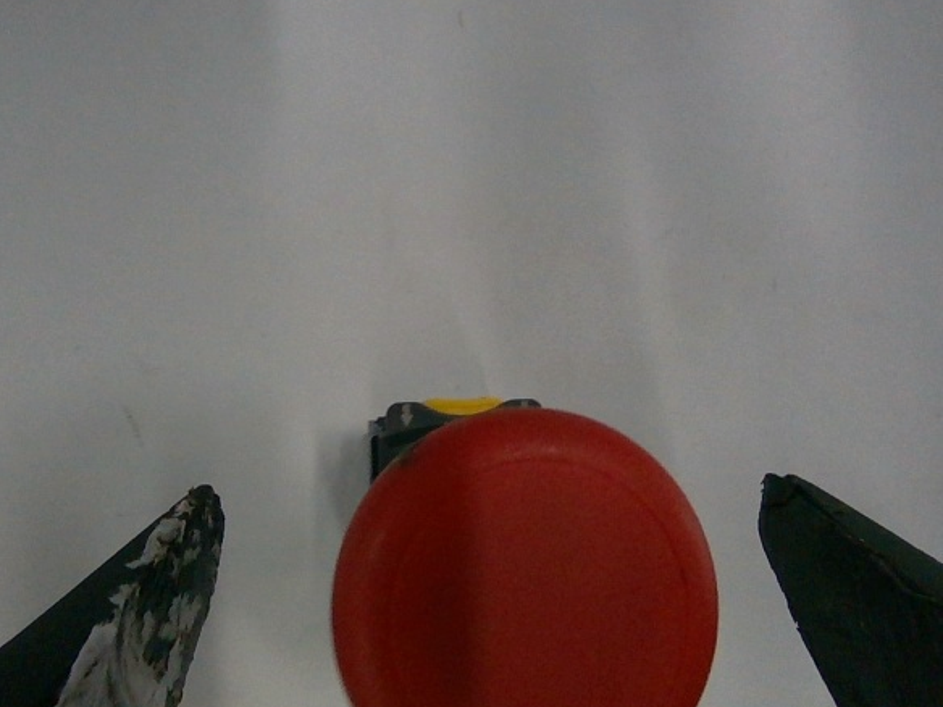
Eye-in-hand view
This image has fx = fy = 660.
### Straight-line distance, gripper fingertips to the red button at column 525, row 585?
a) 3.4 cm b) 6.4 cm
a)

